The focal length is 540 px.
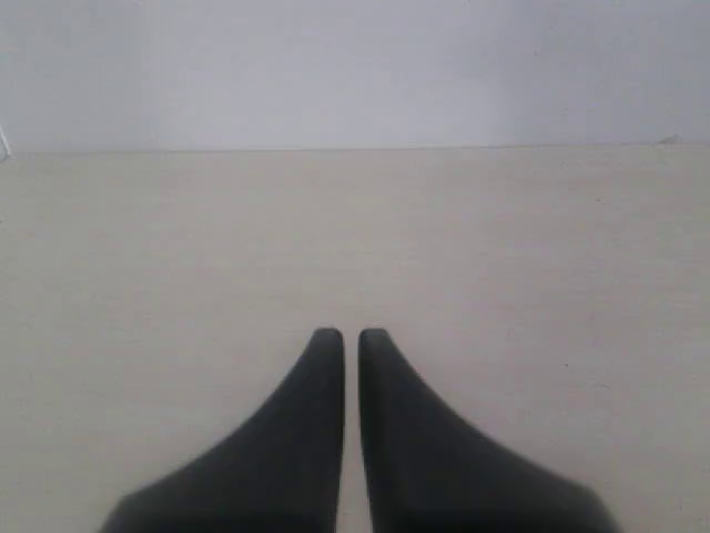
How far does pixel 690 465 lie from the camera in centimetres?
29.5

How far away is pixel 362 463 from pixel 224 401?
0.307 feet

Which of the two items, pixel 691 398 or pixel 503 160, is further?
pixel 503 160

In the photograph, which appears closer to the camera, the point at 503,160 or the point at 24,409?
the point at 24,409

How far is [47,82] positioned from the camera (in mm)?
619

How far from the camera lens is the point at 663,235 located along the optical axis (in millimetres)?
489

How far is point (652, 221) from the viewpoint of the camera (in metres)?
0.51

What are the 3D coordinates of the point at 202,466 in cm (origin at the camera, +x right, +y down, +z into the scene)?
(-1.7, 2.6, 6.4)

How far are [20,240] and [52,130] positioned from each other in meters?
0.20

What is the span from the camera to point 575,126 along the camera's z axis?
25.35 inches

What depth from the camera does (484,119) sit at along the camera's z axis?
0.64m

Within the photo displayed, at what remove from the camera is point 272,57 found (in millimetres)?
599

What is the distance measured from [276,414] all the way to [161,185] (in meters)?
0.56

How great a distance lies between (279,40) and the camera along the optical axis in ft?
1.93

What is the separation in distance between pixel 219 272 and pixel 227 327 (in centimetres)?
7.2

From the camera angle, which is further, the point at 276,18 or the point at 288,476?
the point at 276,18

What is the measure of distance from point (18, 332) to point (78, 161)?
317 mm

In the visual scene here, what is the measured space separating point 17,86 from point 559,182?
0.61m

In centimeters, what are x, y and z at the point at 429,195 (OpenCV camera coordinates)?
(7.9, -4.7, 56.2)

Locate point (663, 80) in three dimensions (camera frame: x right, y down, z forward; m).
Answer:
(0.344, -0.178, 0.611)

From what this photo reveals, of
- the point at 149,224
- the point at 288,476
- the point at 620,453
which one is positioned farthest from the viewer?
the point at 149,224

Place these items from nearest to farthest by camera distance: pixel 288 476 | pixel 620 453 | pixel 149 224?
pixel 288 476 < pixel 620 453 < pixel 149 224

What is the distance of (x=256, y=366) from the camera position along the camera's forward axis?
14.30 inches
